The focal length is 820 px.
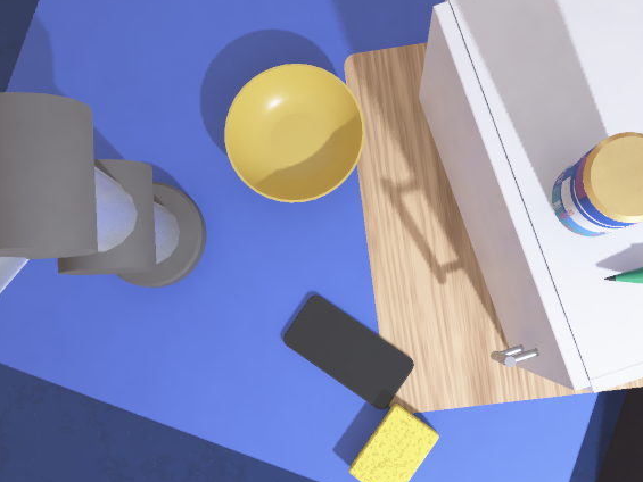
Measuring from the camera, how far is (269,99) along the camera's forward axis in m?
1.055

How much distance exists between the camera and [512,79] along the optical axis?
2.389 ft

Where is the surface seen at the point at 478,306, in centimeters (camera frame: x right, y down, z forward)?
(19.6, 8.2, 103.0)

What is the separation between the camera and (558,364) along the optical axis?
2.416ft

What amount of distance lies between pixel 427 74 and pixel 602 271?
31.9 centimetres

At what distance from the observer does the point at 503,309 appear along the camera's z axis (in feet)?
3.135

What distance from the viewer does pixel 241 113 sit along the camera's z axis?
1.041m

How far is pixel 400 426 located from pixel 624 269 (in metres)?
0.382

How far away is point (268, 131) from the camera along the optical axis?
1.064 metres

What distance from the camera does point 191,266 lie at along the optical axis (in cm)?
103.6

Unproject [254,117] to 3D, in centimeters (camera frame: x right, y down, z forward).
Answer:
(-8.6, -15.8, 105.5)

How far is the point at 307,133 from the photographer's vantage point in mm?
1061

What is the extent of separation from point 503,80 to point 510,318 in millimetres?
307

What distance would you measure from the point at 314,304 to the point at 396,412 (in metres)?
0.167

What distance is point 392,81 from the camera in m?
1.062

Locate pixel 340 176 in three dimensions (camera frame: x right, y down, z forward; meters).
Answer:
(0.024, -0.079, 1.020)
